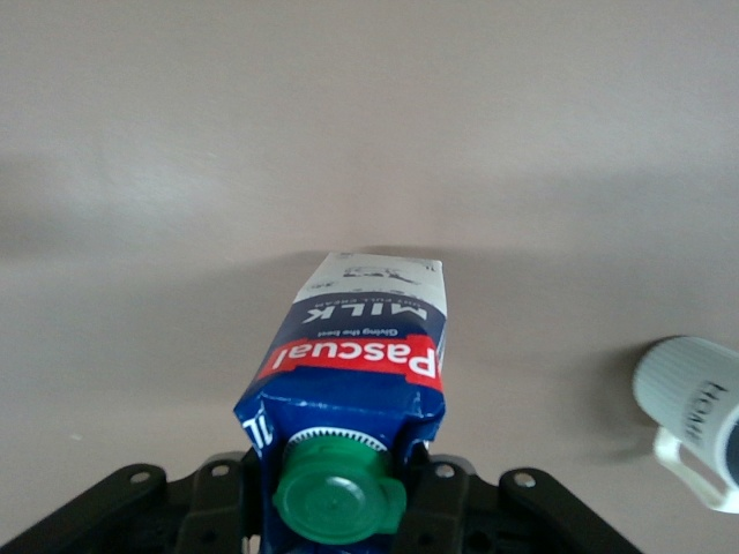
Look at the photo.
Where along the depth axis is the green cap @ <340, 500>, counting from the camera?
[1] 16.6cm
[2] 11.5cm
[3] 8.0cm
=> 2
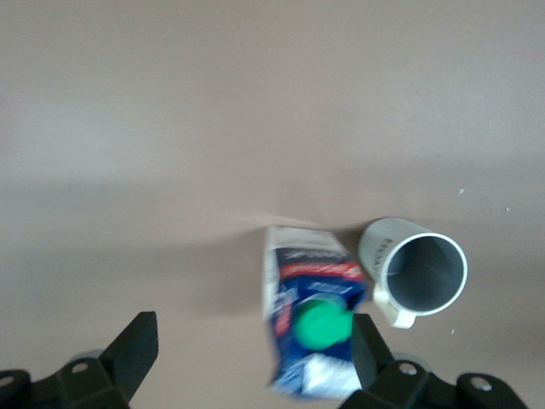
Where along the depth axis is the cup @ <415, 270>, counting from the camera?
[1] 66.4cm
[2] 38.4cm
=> 2
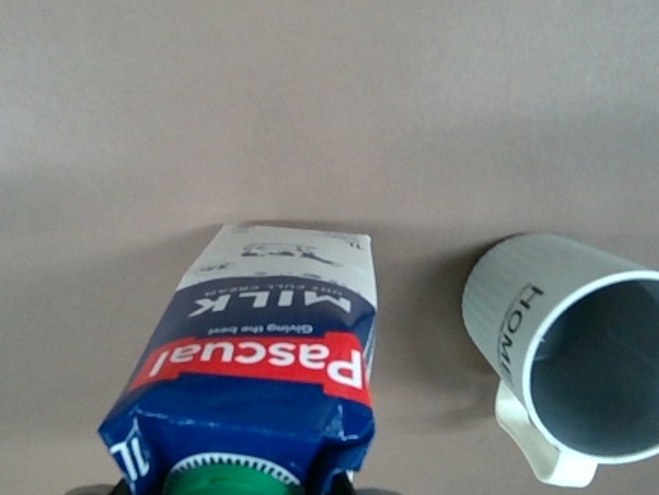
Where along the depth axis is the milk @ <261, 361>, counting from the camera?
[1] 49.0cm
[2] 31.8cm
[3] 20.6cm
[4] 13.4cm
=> 4
